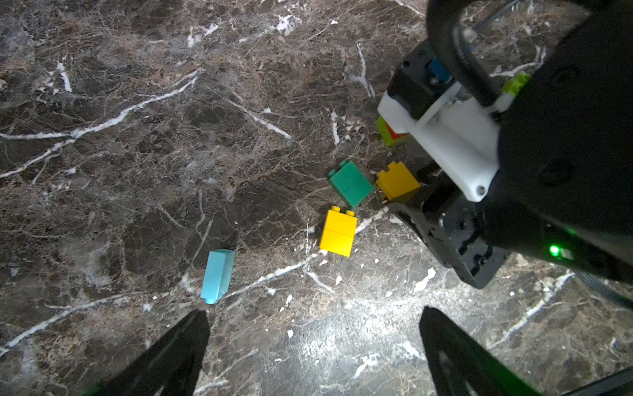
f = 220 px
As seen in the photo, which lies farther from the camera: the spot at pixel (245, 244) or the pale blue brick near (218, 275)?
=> The spot at pixel (245, 244).
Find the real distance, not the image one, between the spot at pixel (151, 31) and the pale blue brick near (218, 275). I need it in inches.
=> 11.4 inches.
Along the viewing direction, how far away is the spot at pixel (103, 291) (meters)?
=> 0.224 meters.
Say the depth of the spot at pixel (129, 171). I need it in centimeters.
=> 24.5 centimeters.
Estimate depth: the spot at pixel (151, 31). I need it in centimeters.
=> 27.4 centimeters.
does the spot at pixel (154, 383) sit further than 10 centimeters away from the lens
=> No.
